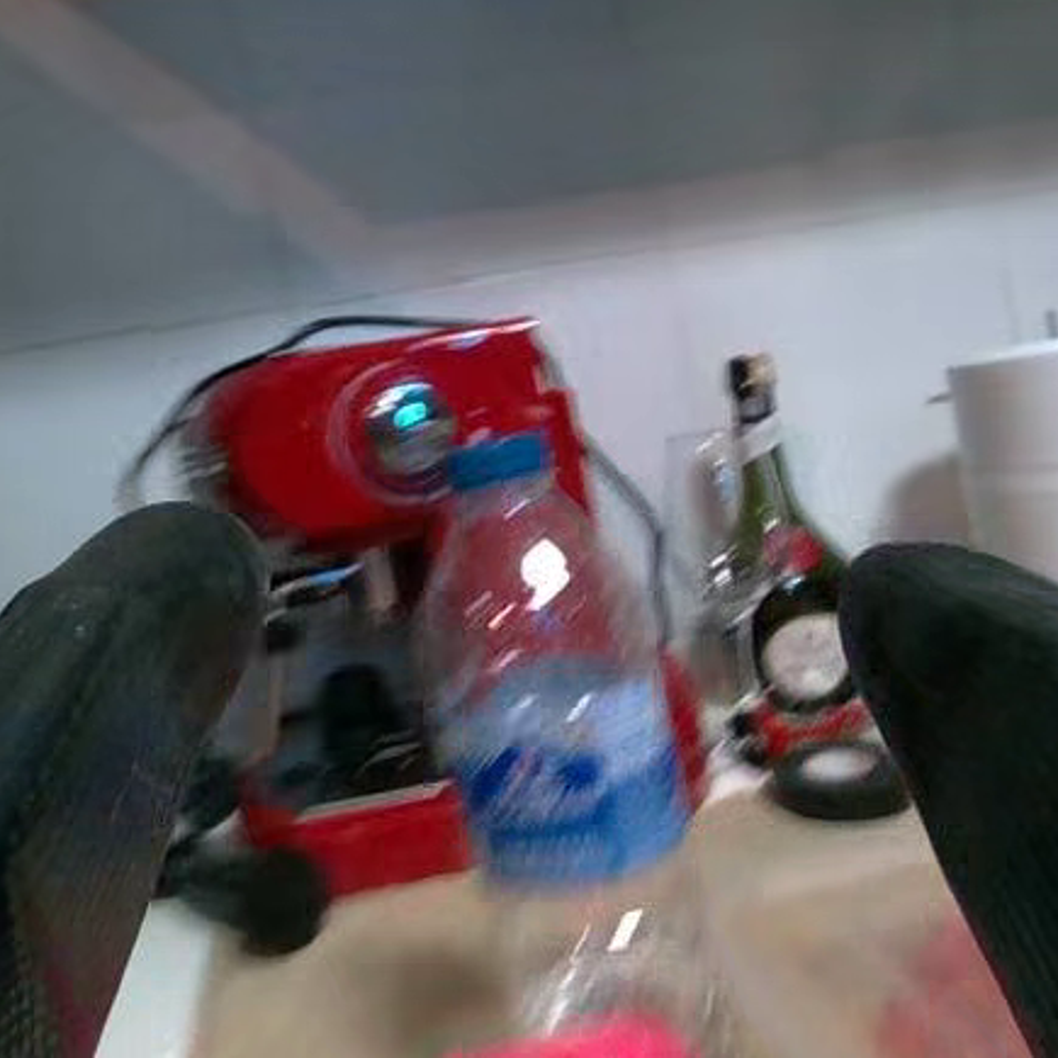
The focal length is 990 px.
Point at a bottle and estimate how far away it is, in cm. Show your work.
Position in the image: (536, 633)
Opposite edges: (452, 776), (672, 734)
Size in the image = √((672 - 452)² + (776 - 734)²) = 224 px
Physical size ≈ 6.1 cm
Depth = focal length × physical size / size in the image = 990 × 6.1 / 224 = 27.0 cm
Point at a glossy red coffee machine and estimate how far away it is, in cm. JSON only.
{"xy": [324, 443], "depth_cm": 50.0}
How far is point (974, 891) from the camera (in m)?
0.08
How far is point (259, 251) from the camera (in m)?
0.71
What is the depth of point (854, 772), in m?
0.52
